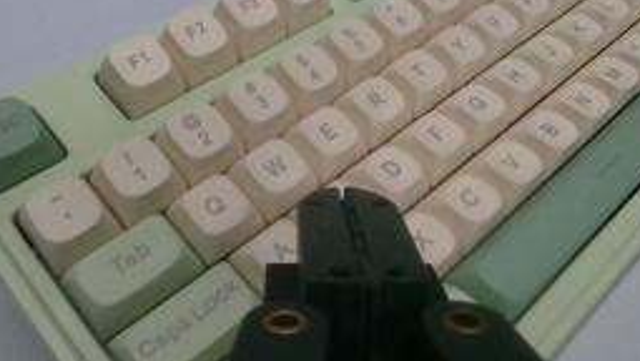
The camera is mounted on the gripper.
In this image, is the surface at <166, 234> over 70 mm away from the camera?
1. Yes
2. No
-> 1. Yes
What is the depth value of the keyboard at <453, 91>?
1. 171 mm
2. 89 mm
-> 1. 171 mm
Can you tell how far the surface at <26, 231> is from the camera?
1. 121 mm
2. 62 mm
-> 1. 121 mm
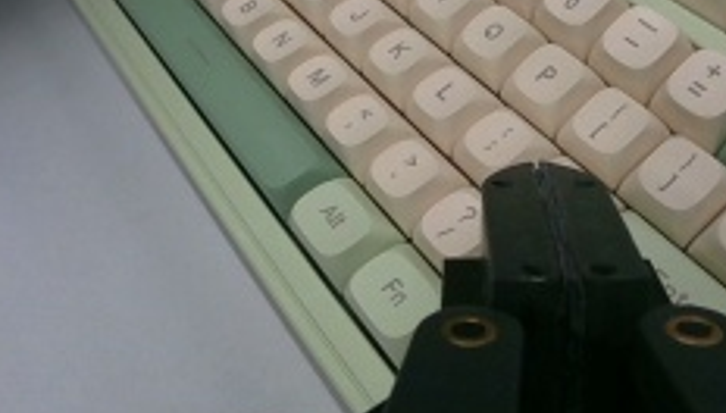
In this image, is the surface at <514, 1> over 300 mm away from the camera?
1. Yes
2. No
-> 2. No
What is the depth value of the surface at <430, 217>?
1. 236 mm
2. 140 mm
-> 2. 140 mm
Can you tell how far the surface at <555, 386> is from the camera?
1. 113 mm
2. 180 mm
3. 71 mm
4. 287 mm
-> 3. 71 mm
